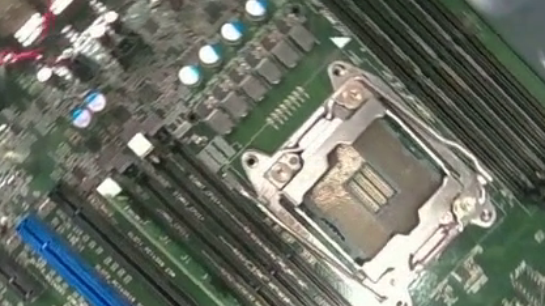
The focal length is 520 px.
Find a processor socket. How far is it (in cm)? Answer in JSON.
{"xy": [367, 183], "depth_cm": 22.9}
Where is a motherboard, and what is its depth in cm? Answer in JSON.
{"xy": [275, 131], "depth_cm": 23.0}
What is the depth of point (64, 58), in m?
0.22
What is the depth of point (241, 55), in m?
0.23
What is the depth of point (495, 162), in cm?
23.0
